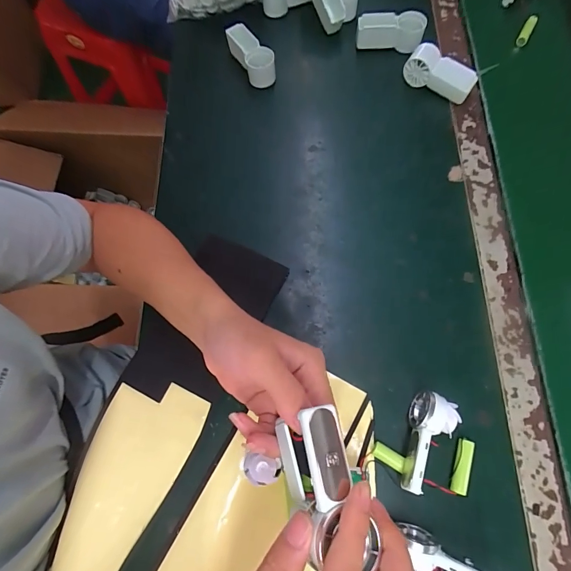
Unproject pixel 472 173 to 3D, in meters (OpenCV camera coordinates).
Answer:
(0.242, -0.143, 0.446)

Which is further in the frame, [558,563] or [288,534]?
[558,563]

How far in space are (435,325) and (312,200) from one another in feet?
0.700

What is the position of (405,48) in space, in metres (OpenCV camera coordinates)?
(0.173, -0.339, 0.508)

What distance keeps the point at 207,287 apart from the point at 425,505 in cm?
29.5

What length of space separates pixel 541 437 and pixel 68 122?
113.4 cm

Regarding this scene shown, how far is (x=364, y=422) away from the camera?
34.5 cm

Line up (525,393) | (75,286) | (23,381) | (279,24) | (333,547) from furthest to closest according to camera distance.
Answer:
(75,286), (279,24), (525,393), (23,381), (333,547)

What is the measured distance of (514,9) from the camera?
0.575 meters

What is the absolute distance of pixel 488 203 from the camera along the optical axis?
0.428 m

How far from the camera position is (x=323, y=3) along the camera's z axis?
0.505m

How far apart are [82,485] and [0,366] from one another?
0.145 meters

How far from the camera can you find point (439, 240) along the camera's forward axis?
41.6 centimetres

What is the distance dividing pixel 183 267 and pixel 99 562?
0.285 m

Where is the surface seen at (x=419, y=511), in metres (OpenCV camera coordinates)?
(0.130, 0.219, 0.314)

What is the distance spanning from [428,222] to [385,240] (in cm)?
6.1

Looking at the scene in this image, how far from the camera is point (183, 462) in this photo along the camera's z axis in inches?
13.59

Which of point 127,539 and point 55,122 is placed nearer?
point 127,539

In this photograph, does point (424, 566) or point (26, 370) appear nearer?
point (424, 566)

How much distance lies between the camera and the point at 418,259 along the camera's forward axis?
40.9 centimetres

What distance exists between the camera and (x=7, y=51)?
1.215 m

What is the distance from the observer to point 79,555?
305 mm

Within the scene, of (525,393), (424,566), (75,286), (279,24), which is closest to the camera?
(424,566)
